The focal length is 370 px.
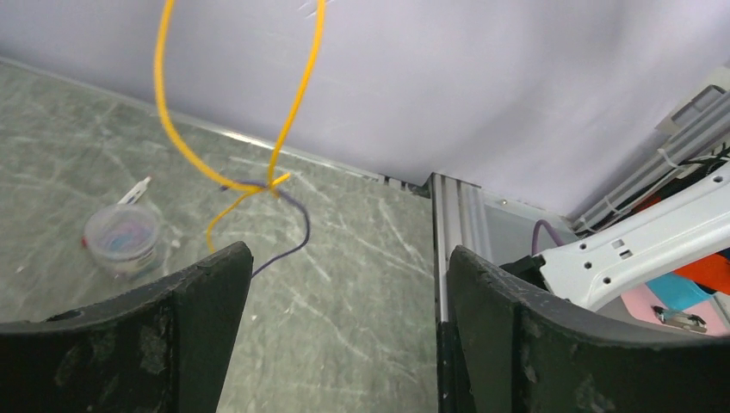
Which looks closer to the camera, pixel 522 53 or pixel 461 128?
pixel 522 53

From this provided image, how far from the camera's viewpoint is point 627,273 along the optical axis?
30.3cm

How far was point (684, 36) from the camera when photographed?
444mm

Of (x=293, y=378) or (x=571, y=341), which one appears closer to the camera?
(x=571, y=341)

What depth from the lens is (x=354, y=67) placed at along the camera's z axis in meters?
0.510

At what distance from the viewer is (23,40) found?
526 millimetres

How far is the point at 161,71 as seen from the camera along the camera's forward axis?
0.530 meters

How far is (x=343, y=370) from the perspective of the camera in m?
0.385

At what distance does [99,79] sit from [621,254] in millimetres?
707

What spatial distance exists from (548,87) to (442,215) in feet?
0.763

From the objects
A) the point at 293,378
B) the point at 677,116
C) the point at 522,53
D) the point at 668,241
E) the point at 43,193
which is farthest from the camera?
the point at 677,116

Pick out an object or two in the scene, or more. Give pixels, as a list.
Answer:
- dark purple cable [307, 227]

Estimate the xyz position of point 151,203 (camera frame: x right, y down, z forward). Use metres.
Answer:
(-0.251, -0.006, 0.436)

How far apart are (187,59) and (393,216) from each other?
0.371 m

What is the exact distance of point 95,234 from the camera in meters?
0.340

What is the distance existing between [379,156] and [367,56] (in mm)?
171

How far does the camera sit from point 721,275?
0.519 m

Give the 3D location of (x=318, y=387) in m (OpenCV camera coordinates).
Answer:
(-0.045, 0.177, 0.366)
